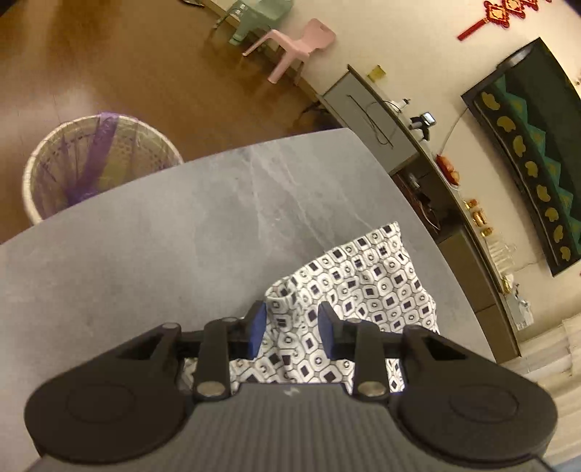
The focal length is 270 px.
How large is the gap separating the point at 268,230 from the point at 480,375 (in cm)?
18.9

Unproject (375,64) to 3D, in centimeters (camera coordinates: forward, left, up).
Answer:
(149.4, -56.5, 128.1)

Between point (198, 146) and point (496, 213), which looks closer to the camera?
point (198, 146)

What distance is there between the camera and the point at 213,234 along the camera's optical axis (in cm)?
18.5

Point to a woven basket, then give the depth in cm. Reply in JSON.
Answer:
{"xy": [94, 163], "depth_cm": 37.8}

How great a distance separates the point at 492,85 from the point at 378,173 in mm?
1505

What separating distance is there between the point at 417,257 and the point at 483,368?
1.330 ft

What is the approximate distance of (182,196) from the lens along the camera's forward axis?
0.180 m

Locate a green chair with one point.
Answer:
(258, 14)

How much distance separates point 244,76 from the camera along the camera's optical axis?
1.389m

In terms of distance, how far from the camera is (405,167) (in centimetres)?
154.4

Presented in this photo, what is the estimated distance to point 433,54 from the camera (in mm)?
1273

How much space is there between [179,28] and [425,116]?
1.685 metres

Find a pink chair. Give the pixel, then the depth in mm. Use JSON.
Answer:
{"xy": [294, 47], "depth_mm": 1432}

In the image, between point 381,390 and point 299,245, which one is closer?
point 381,390

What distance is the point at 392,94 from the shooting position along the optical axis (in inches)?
60.89

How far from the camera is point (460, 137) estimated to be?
145.1cm

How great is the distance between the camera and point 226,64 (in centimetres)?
134.1

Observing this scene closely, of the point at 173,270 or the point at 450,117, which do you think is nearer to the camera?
the point at 173,270

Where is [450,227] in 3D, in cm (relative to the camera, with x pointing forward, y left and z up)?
(151.3, -99.1, 15.0)
